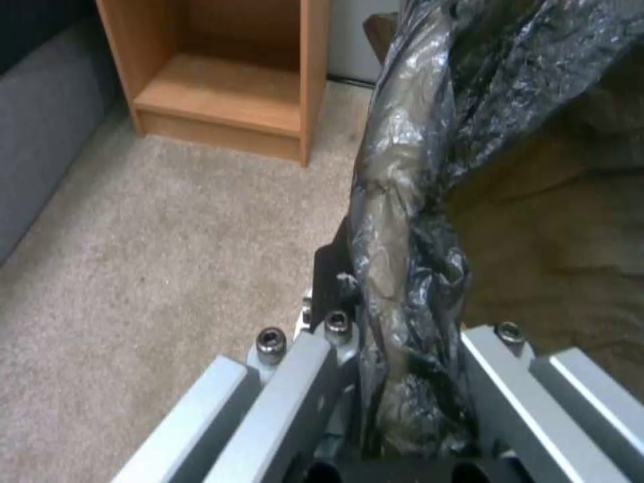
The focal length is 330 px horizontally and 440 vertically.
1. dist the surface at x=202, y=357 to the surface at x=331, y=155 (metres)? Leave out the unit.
0.417
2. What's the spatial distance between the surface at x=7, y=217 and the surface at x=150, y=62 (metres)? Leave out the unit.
0.346
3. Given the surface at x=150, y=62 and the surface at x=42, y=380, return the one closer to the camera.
surface at x=42, y=380
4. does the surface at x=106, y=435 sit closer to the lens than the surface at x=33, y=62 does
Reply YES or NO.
YES
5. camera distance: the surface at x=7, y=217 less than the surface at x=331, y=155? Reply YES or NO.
YES
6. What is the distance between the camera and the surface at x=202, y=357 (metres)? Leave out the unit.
0.450
